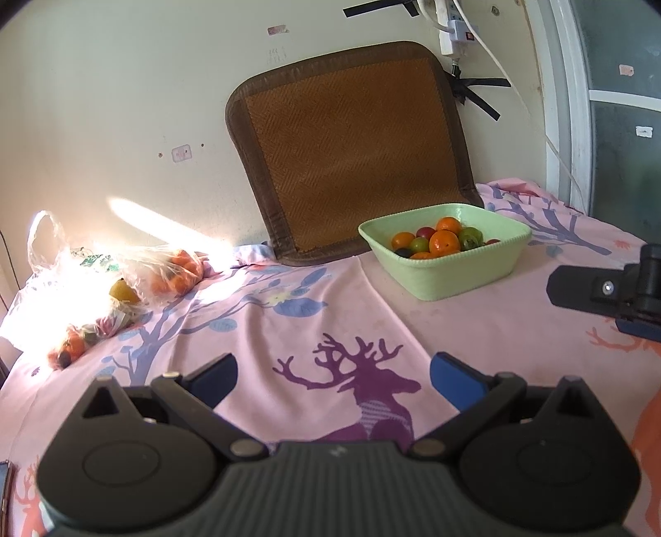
[request] Determine the distance from the leaning brown mat near <351, 145> to the spot at pixel <487, 126>. [inches] No need to be exact. Just the number.
[reply] 12
[request] Please tell me the depth of the leaning brown mat near <351, 145> as seen from the camera. [inches] No need to be exact. Just the number.
[reply] 19
[request] Is the pink cloth near <475, 331> further back in the scene than the spot at pixel <109, 255>? Return a boolean.
[reply] False
[request] What is the Euclidean distance between the pink cloth near <475, 331> and the spot at pixel <80, 227>? [inches] No need to be exact. Just the number.
[reply] 26
[request] By what amount is the spot at pixel <295, 46> deeper than the spot at pixel <462, 336>? [inches] No need to be exact. Just the number.
[reply] 5
[request] How far does the spot at pixel <487, 126> lie from the point of view of this shot? [inches] No need to be exact. Just the number.
[reply] 20
